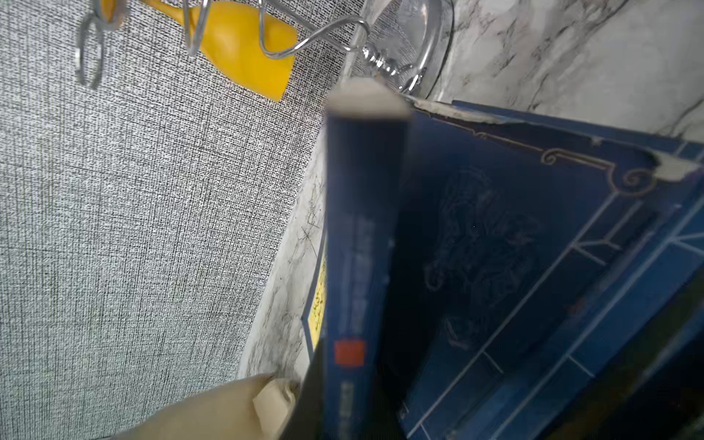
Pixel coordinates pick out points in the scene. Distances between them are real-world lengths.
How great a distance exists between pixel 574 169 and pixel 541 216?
1.7cm

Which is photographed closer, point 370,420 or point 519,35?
point 370,420

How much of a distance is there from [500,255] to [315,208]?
1.082 ft

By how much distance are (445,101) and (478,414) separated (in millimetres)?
200

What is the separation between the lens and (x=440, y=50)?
219mm

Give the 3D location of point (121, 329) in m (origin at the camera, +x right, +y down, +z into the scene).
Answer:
(-0.510, 0.248, 0.566)

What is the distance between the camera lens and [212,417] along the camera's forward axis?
0.270m

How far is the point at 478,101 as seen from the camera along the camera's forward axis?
0.181 meters

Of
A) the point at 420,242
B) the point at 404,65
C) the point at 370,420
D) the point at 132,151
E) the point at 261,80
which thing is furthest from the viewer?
the point at 132,151

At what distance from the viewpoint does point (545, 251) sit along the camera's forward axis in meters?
0.085

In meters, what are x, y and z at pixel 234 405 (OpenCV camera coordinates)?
(-0.134, 0.219, 0.303)

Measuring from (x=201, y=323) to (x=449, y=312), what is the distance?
0.701 metres

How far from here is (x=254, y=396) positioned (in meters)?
0.332

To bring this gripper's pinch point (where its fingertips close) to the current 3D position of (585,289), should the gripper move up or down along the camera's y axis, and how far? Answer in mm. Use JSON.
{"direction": "up", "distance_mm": 29}

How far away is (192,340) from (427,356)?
2.390 ft

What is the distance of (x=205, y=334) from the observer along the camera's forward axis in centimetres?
65.3

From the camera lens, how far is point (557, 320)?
81 mm

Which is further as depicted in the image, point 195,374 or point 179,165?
point 195,374

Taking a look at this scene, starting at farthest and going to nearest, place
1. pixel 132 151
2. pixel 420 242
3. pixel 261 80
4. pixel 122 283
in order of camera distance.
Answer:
pixel 122 283, pixel 132 151, pixel 261 80, pixel 420 242

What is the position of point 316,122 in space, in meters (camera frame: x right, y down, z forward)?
(-0.054, -0.170, 0.490)

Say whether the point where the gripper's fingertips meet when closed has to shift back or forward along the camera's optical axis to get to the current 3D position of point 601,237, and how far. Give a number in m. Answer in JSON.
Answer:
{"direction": "back", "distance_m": 0.022}

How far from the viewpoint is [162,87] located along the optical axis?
394mm

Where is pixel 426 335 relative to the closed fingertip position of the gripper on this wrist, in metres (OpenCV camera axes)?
(0.039, 0.004, 0.023)

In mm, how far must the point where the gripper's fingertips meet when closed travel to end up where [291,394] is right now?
282

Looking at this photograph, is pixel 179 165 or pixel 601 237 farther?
pixel 179 165

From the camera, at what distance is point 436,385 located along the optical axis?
0.360 feet

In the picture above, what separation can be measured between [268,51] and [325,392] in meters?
0.299
